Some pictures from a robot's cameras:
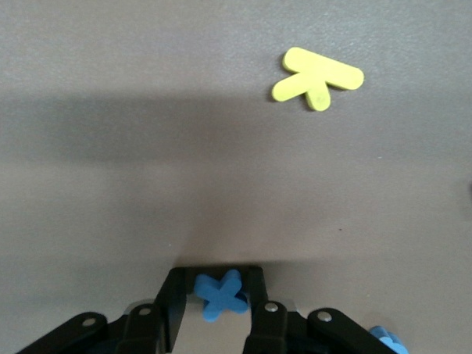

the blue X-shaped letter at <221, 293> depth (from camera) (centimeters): 15.1
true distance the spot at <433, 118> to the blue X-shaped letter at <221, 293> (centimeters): 12.8
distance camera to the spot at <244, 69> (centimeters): 12.9
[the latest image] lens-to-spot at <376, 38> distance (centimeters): 12.5
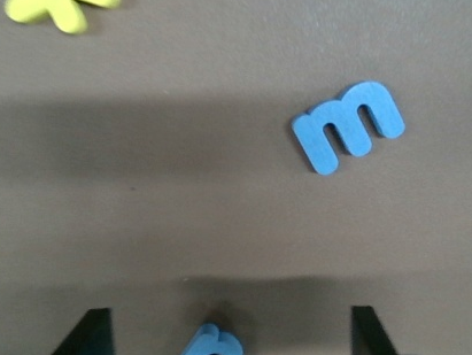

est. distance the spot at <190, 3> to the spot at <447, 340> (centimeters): 16.9
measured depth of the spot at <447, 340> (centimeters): 18.3
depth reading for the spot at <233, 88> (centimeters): 16.3
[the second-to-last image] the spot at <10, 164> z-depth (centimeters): 14.2
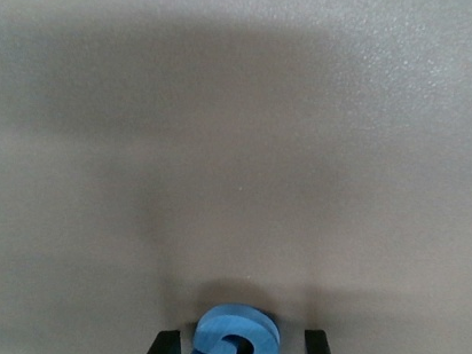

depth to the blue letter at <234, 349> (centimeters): 15.1
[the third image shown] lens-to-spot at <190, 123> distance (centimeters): 14.0
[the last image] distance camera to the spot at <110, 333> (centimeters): 16.0
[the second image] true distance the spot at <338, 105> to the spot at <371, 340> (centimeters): 7.8
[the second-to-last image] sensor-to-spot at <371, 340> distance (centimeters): 12.8
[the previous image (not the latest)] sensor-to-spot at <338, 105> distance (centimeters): 15.6
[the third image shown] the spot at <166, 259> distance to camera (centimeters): 15.2
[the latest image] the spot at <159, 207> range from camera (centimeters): 14.7
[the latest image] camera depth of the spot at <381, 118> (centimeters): 13.6
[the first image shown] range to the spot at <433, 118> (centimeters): 13.3
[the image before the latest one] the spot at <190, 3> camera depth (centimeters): 15.6
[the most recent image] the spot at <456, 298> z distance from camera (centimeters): 14.8
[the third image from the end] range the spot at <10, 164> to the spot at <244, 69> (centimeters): 11.9
